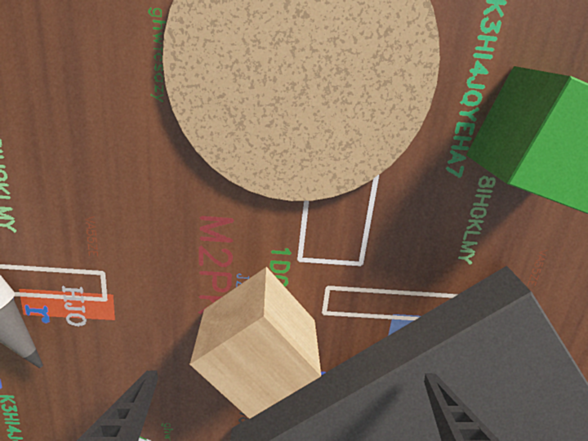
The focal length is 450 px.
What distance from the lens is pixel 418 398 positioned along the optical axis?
0.596ft

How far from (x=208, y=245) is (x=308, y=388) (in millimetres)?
81

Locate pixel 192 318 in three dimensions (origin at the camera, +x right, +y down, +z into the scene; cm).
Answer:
(-4.3, 4.1, 18.8)

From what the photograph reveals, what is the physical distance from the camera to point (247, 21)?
13.9 centimetres

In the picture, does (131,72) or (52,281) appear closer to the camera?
(131,72)

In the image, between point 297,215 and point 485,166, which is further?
point 297,215

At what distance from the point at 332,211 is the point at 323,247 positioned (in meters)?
0.015

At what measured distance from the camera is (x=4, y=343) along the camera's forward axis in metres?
0.173

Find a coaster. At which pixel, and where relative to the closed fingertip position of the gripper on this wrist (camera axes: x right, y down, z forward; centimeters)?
(300, 88), offset (0.3, -10.2, -2.0)

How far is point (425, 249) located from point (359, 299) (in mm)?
34

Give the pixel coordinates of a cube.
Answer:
(256, 345)

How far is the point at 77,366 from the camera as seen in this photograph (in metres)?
0.196

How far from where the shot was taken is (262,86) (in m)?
0.147

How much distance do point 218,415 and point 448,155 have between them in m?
0.155

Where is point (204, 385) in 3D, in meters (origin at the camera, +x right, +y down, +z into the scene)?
(-0.041, 0.075, 0.202)

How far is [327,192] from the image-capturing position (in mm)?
162

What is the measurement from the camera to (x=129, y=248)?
17.4cm

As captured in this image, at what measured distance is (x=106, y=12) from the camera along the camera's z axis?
0.140m
